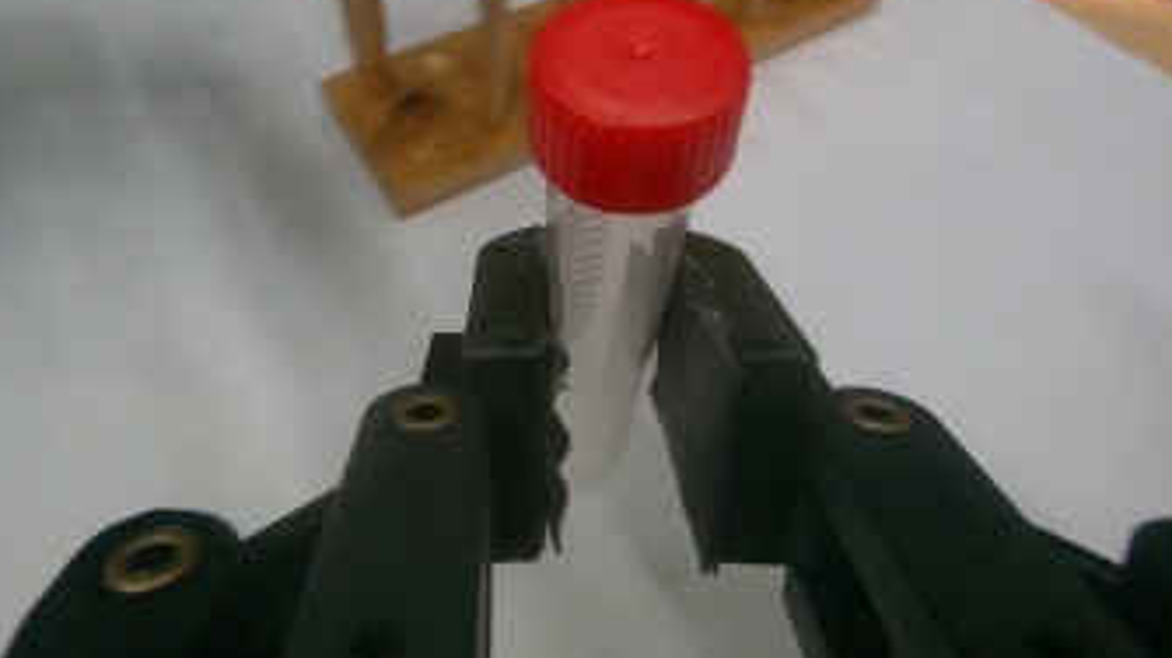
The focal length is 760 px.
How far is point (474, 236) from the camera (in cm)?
26.4
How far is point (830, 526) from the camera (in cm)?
6.9
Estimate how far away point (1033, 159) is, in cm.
28.9
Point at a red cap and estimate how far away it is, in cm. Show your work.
Pixel: (638, 78)
Opposite edges: (530, 101), (743, 101)
Apparent span = 743 − 530 = 213 px
True span ≈ 1.5 cm
Distance from the camera = focal length × true span ÷ apparent span = 760 × 1.5 ÷ 213 = 5.4 cm
